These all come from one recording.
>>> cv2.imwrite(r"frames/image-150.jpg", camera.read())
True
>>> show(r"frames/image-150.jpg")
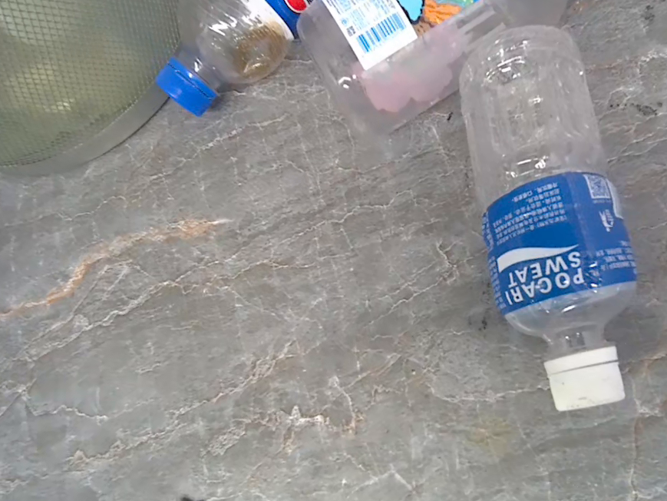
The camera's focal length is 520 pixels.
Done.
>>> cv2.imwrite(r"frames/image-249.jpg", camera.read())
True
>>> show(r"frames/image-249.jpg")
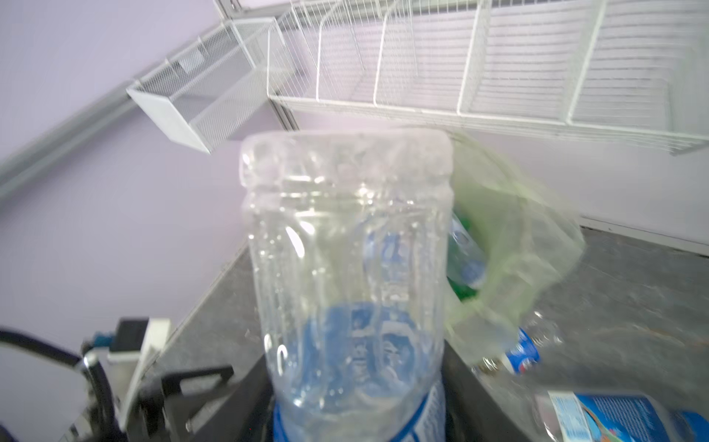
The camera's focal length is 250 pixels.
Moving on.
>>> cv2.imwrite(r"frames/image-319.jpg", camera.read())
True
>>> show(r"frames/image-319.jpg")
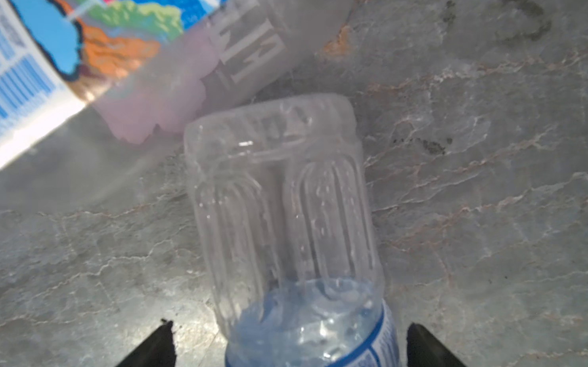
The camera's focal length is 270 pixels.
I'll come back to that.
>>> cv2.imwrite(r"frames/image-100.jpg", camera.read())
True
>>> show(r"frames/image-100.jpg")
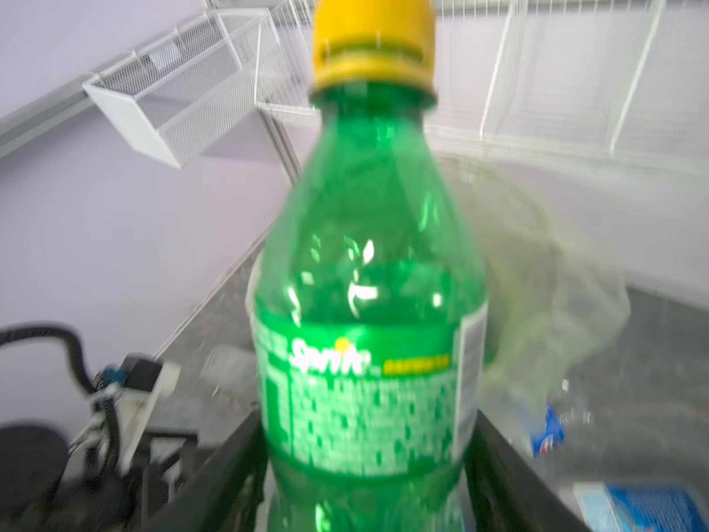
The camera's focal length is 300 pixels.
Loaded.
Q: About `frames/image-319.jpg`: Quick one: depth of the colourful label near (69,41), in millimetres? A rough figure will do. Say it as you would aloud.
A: sixty-three millimetres
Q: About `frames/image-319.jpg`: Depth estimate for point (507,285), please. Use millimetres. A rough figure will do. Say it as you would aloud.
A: one hundred thirty-three millimetres
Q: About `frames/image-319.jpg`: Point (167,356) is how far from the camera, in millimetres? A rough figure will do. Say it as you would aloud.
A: eighty-nine millimetres
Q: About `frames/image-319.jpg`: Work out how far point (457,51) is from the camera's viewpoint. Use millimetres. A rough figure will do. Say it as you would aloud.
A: one hundred twenty-seven millimetres
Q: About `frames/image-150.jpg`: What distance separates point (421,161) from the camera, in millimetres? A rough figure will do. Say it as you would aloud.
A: two hundred ninety-three millimetres
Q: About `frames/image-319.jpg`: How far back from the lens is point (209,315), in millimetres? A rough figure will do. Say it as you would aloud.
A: one hundred thirty-seven millimetres
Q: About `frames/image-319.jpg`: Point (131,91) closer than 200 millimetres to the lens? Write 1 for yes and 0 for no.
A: 1
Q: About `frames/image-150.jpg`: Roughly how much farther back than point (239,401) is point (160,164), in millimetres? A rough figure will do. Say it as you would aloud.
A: fifty-five millimetres
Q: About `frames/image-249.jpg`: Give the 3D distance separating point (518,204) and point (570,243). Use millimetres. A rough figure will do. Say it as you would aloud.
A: forty-eight millimetres
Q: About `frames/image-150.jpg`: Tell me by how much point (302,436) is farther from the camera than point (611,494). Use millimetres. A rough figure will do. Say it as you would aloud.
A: fifty-six millimetres
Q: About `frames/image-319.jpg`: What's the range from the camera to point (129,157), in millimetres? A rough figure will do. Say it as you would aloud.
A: one hundred thirty-three millimetres
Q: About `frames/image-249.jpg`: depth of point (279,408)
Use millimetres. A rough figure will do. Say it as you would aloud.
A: sixty-two millimetres
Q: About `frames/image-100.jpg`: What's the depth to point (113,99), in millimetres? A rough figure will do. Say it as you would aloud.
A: four hundred eleven millimetres
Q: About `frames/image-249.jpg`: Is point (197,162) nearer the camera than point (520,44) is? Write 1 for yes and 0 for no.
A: 0
